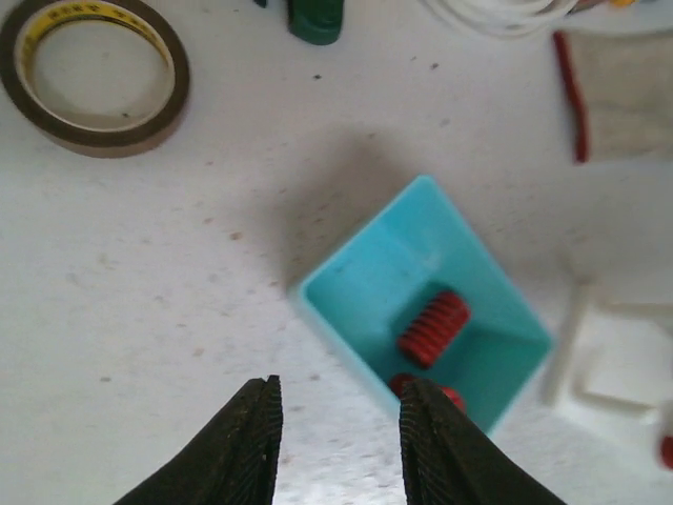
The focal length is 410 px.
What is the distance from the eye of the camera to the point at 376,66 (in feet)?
1.06

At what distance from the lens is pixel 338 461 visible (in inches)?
11.05

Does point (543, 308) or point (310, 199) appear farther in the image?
point (543, 308)

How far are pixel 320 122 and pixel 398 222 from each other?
93mm

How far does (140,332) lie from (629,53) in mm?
512

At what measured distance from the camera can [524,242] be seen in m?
0.36

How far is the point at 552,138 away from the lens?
0.38 meters

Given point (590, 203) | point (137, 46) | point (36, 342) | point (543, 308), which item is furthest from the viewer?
point (590, 203)

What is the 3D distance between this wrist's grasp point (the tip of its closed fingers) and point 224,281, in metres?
0.19

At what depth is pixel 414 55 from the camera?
33.6 centimetres

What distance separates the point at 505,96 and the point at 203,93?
0.26 meters

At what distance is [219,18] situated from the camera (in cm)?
28.2

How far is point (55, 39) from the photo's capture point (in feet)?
0.80

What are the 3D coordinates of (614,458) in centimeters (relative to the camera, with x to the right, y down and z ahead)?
(24.7, 18.2, 36.8)

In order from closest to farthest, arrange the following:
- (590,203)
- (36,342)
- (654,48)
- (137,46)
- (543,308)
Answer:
(36,342), (137,46), (543,308), (590,203), (654,48)

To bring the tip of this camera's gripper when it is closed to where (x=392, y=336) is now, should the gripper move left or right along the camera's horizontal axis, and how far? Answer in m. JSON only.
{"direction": "right", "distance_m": 0.035}

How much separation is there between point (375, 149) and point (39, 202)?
22.2cm

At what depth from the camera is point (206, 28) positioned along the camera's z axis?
0.28 m

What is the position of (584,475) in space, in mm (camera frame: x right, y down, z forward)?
(211, 190, 355)

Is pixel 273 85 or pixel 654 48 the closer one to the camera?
pixel 273 85

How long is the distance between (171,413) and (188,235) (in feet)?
0.36

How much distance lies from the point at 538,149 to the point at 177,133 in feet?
1.01

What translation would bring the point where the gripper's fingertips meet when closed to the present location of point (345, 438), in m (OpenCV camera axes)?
(0.001, 0.092, 0.189)

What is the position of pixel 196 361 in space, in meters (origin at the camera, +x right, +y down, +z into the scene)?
(-0.092, 0.065, 0.256)

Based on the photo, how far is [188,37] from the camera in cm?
27.4

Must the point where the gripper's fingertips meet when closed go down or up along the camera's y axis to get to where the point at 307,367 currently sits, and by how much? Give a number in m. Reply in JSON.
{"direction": "down", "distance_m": 0.041}
